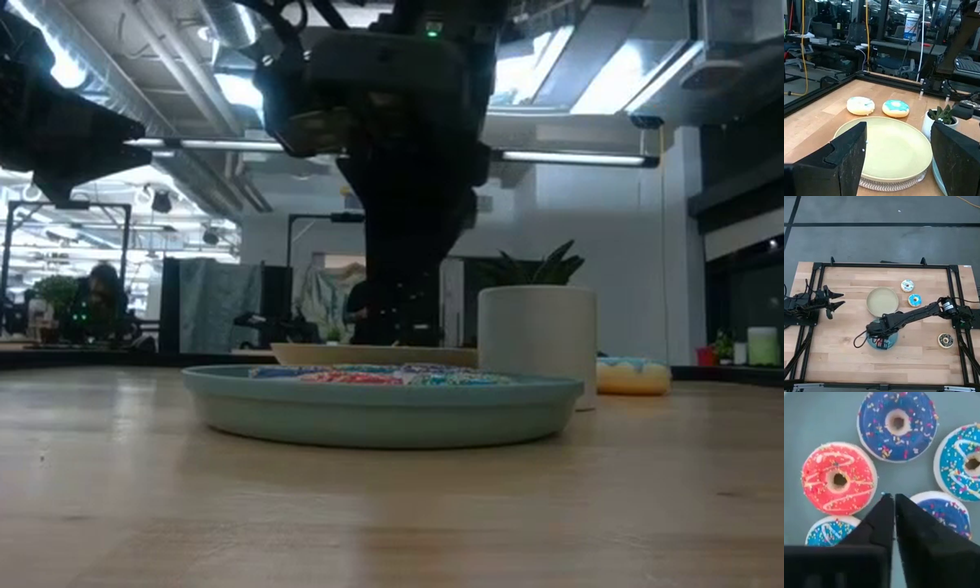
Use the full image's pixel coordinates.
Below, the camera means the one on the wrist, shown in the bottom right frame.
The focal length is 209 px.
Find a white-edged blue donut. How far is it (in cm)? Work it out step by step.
Location: (946, 511)
Edge pixels: (920, 492), (970, 525)
Apparent size = √((970 - 920)² + (525 - 492)²) = 60 px
Physical size ≈ 3.6 cm
Distance from the camera = focal length · physical size / apparent size = 209 · 3.6 / 60 = 12.5 cm
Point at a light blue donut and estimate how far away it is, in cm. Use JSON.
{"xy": [973, 462], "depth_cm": 13.1}
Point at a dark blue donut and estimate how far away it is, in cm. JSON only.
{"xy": [896, 420], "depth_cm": 12.3}
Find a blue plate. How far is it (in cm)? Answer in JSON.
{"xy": [793, 415], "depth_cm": 12.8}
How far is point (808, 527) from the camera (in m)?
0.147
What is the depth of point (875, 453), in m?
0.123
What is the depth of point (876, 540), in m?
0.061
